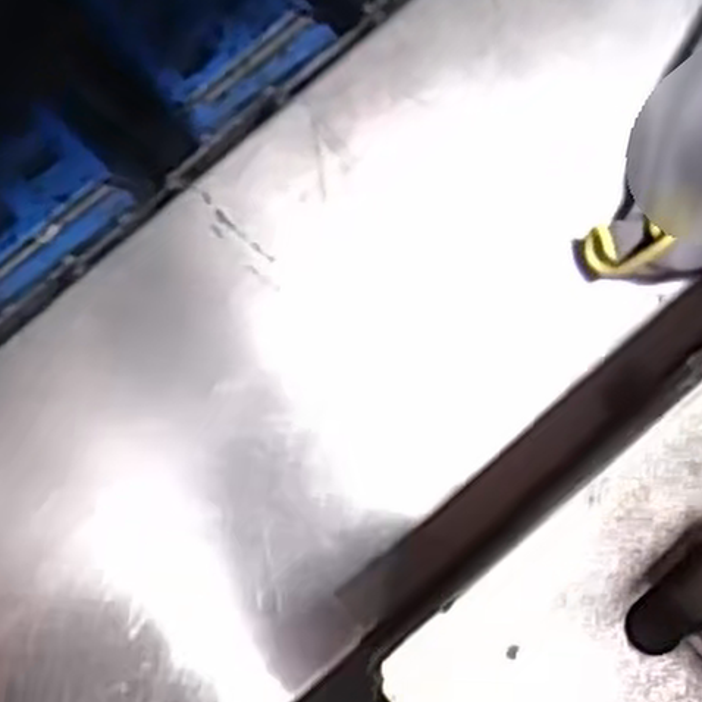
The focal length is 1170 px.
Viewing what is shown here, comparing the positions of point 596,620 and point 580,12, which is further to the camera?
point 580,12

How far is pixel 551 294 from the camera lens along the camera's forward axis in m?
0.589

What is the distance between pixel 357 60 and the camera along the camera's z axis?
0.604 m

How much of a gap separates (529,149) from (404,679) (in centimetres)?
30.6

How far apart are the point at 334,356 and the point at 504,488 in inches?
4.17

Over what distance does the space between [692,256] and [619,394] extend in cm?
7.4

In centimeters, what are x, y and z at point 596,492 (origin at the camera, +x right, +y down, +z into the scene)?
(8.6, 5.0, 40.7)

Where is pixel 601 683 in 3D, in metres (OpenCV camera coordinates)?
(0.086, 0.114, 0.394)

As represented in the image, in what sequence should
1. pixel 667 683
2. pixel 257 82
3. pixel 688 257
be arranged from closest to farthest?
pixel 667 683, pixel 688 257, pixel 257 82

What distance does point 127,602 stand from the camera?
0.552m

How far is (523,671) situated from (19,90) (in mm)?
441

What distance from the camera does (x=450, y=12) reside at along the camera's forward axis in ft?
1.997

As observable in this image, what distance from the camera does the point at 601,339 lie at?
1.899ft

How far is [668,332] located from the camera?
0.569 meters

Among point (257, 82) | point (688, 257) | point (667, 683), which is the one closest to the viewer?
point (667, 683)

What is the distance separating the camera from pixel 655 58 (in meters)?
0.606

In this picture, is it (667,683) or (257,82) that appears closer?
(667,683)

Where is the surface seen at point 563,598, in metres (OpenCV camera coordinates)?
(0.073, 0.086, 0.398)

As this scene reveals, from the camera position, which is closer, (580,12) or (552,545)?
(552,545)

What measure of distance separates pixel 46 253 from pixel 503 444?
0.258 meters

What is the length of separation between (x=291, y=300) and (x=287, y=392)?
1.81 inches

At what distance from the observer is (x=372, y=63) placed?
0.604 metres

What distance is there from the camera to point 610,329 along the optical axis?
0.580 m
